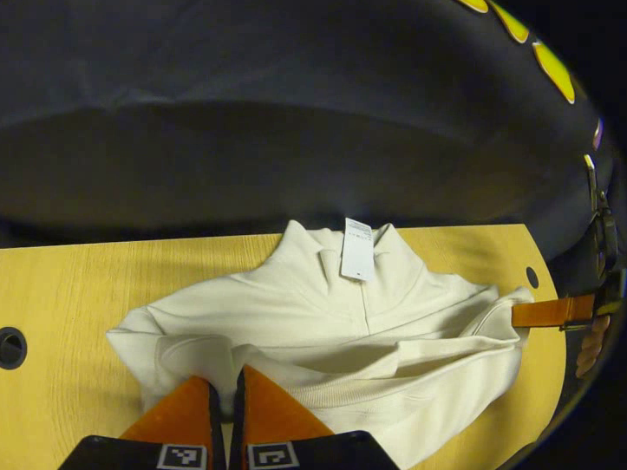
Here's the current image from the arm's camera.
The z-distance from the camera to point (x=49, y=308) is six inches.
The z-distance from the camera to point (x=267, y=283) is ten inches.
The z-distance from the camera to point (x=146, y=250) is ten inches.
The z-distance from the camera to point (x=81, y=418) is four inches.
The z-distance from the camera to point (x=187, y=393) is four inches.
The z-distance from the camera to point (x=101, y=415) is five inches.
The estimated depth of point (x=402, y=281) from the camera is thirteen inches.
